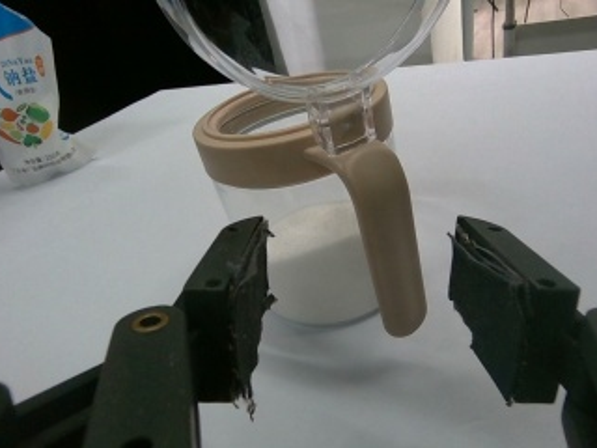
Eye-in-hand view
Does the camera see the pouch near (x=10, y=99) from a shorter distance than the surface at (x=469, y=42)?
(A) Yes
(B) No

A

